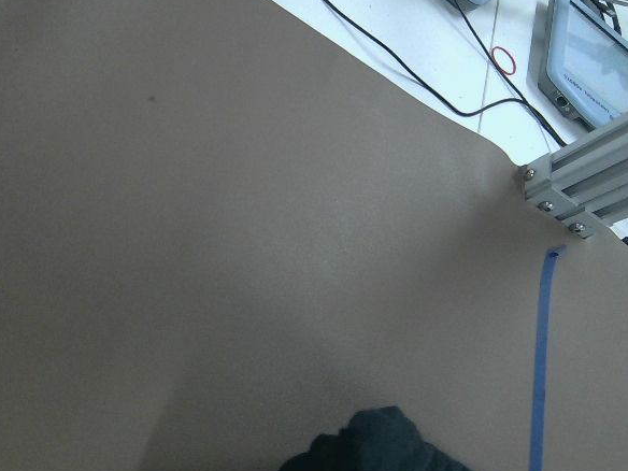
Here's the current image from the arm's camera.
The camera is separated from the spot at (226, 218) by 251 millimeters.
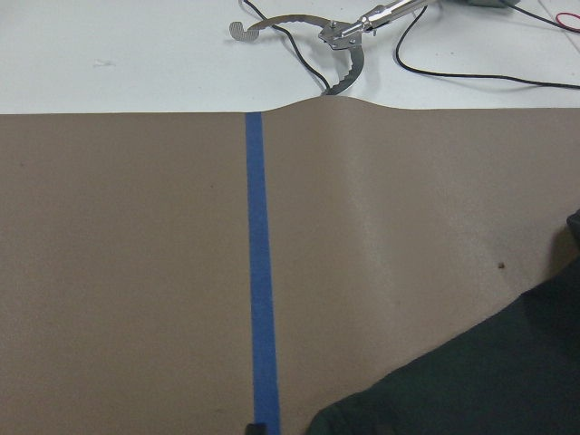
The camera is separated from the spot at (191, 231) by 214 millimeters.
